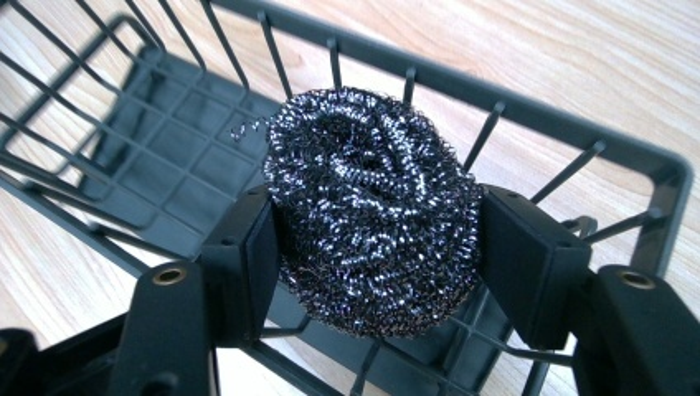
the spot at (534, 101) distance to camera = 95 millimeters
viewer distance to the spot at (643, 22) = 226 millimeters
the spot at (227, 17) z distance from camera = 255 millimeters
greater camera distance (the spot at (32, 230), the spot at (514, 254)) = The spot at (32, 230)
